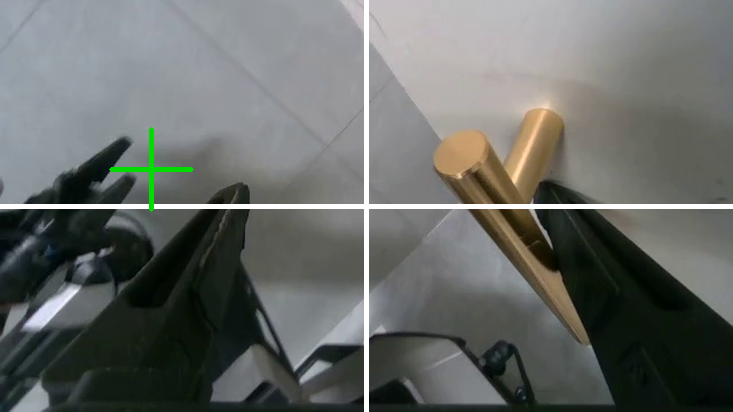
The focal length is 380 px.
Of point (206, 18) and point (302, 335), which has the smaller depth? Point (206, 18).
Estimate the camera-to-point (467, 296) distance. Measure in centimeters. 83.1 cm.
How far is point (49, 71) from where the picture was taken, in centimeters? 45.3 cm.
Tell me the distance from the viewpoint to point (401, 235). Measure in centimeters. 84.9 cm.
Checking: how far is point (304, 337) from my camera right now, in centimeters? 94.8 cm.
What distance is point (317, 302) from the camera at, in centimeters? 88.2 cm.
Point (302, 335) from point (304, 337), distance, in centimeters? 0.7 cm.
